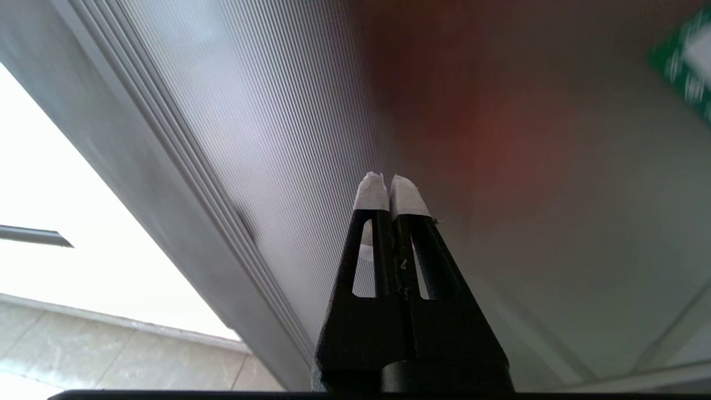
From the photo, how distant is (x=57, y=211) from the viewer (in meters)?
1.061

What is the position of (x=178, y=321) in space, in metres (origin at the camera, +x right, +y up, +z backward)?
(-0.714, -0.495, -1.464)

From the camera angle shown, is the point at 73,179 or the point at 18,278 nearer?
the point at 73,179

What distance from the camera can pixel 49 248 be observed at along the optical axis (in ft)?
4.350

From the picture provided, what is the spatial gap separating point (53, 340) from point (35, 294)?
249mm

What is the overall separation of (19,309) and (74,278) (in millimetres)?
824

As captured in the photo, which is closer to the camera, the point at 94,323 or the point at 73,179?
the point at 73,179

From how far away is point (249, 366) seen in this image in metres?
1.428

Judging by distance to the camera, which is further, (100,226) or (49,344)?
(49,344)

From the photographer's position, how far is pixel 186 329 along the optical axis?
1512 millimetres

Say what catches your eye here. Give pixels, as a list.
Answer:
- green-edged sticker (688, 60)
- glass (527, 166)

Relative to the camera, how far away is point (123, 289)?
4.499 feet

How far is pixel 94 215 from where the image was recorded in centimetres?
102.5

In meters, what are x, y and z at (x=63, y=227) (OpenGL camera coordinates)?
(-0.916, -0.087, -1.133)

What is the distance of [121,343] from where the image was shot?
63.90 inches

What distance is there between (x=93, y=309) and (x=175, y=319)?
524mm

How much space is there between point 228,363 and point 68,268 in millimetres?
707

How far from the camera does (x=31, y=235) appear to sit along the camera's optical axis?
1373mm
